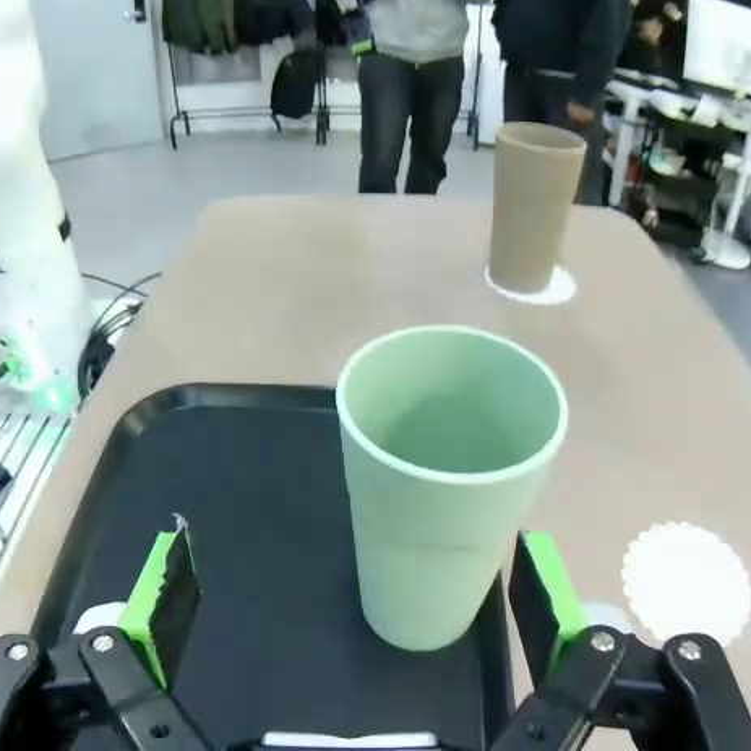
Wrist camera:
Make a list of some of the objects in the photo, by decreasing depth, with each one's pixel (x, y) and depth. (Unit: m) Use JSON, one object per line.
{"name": "clothes rack", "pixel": [180, 114], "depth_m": 3.743}
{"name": "clothes rack", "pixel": [323, 111], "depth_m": 3.602}
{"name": "black backpack", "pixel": [296, 78], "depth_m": 3.360}
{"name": "white scalloped coaster", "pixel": [560, 289], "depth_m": 0.578}
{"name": "brown cup", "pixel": [537, 167], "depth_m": 0.475}
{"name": "black tray", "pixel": [281, 638], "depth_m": 0.301}
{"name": "light green cup", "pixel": [451, 435], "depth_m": 0.275}

